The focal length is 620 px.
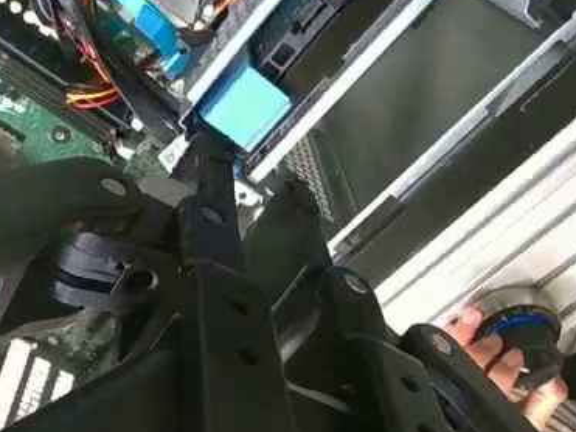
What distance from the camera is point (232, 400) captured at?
0.07 meters

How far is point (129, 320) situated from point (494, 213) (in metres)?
0.40

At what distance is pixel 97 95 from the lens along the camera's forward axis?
1.010 feet

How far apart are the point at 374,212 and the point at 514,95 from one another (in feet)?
0.21

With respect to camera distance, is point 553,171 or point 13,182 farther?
point 553,171

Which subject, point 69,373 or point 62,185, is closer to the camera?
point 62,185

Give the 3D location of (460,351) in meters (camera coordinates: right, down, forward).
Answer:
(0.032, 0.026, 0.121)

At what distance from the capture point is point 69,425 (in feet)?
0.21

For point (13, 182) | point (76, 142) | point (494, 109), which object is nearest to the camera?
point (13, 182)

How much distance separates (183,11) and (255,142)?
0.16 metres

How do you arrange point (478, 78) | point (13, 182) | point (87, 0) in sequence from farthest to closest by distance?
1. point (87, 0)
2. point (478, 78)
3. point (13, 182)

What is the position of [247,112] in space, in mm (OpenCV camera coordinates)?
(-16, -39, 232)

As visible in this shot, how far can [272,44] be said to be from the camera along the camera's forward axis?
0.23m

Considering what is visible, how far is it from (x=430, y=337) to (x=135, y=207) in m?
0.06

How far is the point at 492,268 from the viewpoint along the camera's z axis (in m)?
0.49

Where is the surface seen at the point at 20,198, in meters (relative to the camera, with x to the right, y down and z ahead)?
(-0.041, -0.003, 0.090)

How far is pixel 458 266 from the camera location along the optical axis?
487 mm

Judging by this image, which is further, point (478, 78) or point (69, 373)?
point (69, 373)

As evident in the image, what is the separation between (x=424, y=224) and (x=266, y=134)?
70 mm

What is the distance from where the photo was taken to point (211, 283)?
91 mm

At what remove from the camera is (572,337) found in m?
0.54

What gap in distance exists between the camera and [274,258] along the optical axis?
5.37 inches

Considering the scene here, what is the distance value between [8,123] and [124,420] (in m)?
0.35
